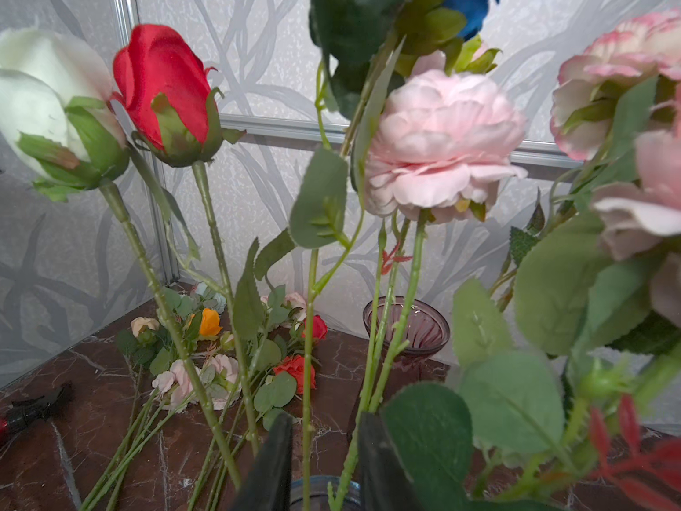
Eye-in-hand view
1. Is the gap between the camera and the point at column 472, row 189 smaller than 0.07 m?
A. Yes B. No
B
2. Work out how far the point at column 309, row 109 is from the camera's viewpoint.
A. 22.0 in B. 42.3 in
A
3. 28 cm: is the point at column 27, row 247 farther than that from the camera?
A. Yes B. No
A
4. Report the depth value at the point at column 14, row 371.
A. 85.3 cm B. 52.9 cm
B
